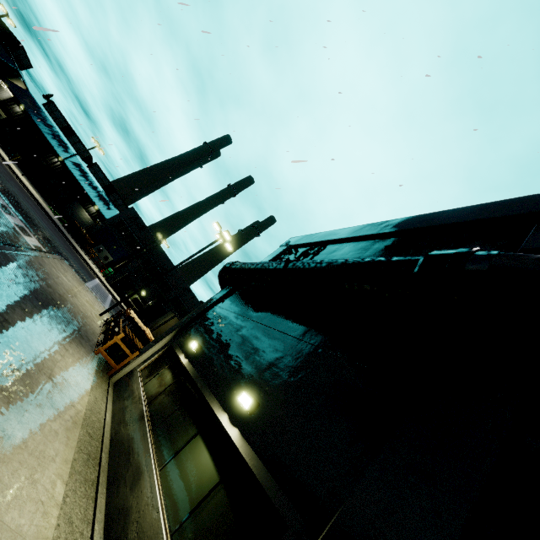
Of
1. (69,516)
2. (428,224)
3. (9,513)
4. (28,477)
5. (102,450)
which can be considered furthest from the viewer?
(428,224)

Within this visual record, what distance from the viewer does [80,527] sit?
4383mm

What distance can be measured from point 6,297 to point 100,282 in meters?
29.8

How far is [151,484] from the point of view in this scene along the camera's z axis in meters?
5.04

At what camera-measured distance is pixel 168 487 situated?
4949 mm

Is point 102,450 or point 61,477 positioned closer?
point 61,477

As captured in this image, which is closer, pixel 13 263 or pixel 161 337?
pixel 13 263

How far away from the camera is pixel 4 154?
107ft

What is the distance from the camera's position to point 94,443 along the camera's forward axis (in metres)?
6.53

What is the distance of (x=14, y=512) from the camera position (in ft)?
11.1

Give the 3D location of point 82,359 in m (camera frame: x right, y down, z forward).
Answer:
(-6.31, 3.02, 9.08)

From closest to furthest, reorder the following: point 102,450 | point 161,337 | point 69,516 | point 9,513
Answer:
1. point 9,513
2. point 69,516
3. point 102,450
4. point 161,337

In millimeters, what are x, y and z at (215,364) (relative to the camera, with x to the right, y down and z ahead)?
(-1571, 2715, 7793)

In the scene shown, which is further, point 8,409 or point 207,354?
point 207,354

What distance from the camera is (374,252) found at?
29.0 feet

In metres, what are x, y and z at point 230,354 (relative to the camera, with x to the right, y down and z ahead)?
(-1.14, 2.45, 7.81)

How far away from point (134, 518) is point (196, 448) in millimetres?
1334

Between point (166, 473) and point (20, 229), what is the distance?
1684 cm

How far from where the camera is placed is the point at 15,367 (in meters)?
5.48

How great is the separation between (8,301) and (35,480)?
5.25 meters

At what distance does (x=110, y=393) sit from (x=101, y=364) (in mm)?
2125

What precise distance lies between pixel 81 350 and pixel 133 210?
42739mm

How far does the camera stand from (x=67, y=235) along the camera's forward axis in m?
34.0
